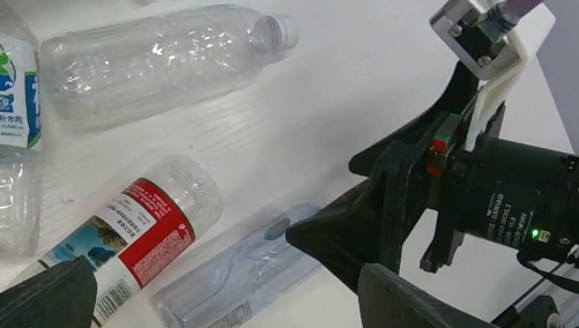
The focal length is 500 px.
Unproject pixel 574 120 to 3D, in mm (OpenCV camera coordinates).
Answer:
(384, -56, 724)

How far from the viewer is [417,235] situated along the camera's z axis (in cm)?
52.9

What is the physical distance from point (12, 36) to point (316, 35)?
0.938 feet

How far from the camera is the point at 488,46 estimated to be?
0.772 feet

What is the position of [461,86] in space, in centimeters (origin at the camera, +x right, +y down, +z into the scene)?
(10.4, -4.7, 32.3)

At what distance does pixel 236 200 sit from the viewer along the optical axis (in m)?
0.431

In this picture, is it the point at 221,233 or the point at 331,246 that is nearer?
the point at 331,246

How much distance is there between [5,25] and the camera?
0.308 metres

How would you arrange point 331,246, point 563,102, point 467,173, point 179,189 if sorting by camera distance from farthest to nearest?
point 563,102
point 179,189
point 331,246
point 467,173

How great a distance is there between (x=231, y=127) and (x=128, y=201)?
138 mm

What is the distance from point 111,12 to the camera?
406 mm

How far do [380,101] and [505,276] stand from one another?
0.251 meters

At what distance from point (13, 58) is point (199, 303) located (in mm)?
223

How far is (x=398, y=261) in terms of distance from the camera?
0.880ft

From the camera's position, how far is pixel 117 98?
372mm

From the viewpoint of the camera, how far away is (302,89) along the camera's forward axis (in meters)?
0.488

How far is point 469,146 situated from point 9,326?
0.760ft

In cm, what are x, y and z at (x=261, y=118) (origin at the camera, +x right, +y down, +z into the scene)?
(-2.6, -4.0, 45.9)

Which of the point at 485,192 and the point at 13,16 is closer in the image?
the point at 485,192

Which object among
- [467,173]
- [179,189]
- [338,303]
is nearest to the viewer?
[467,173]

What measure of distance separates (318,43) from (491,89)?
0.275 meters

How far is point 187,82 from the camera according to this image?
414 millimetres

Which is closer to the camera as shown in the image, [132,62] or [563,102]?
[132,62]
